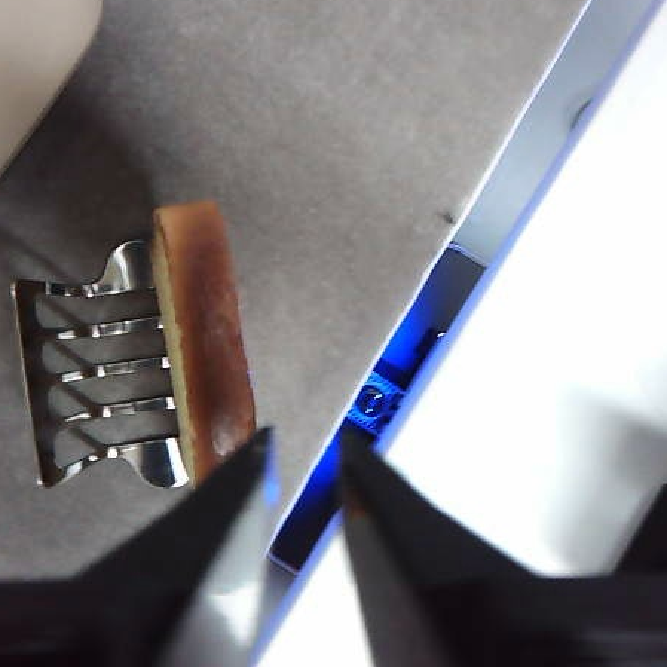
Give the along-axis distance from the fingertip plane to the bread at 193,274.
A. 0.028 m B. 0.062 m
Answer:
B. 0.062 m
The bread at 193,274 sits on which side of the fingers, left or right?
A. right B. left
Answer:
B. left
